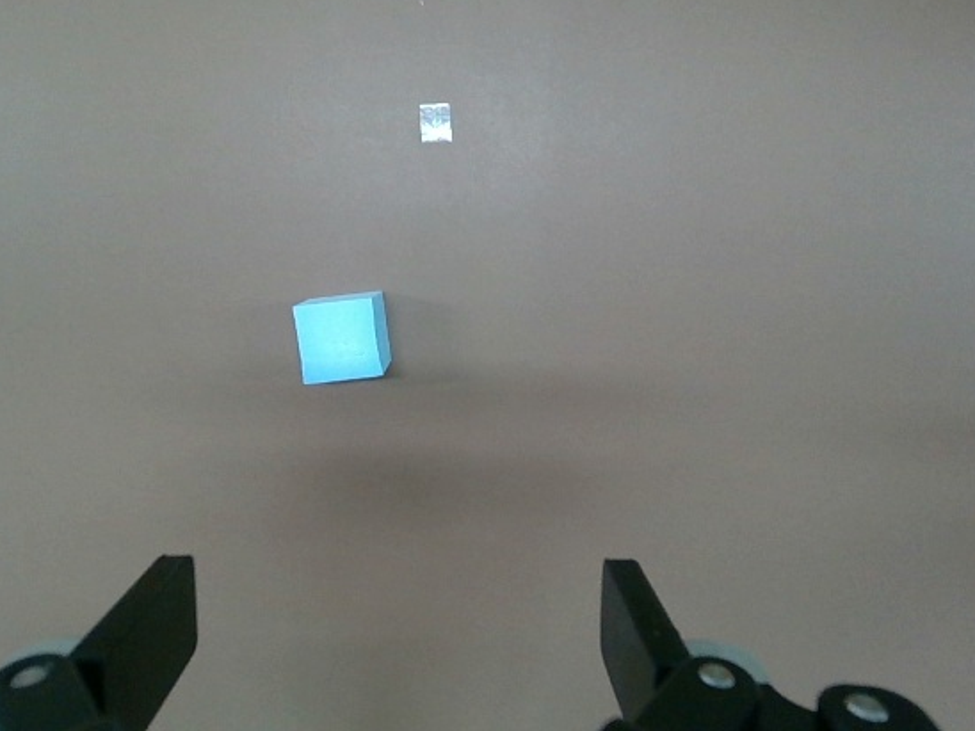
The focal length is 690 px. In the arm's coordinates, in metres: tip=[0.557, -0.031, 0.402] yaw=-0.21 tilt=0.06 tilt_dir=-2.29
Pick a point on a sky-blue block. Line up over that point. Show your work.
Sky-blue block: at (342, 329)
Spot straight below the gripper: (446, 319)
Offset right in the image ≈ -0.076 m
Offset up in the image ≈ 0.002 m
Image right, in the arm's axes = (cos(yaw), sin(yaw)) = (cos(-0.21), sin(-0.21)) = (0.978, -0.208)
Image up, in the arm's axes = (-sin(yaw), cos(yaw)) = (0.208, 0.978)
Move = offset right × image right + offset up × image up = -0.076 × (0.978, -0.208) + 0.002 × (0.208, 0.978) = (-0.074, 0.018) m
Target = tip + move = (0.557, -0.031) + (-0.074, 0.018) = (0.483, -0.013) m
Length of the move = √((-0.074)² + 0.018²) = 0.076 m
Lined up before moving (within 0.02 m)? 0.076 ≥ 0.02, so no
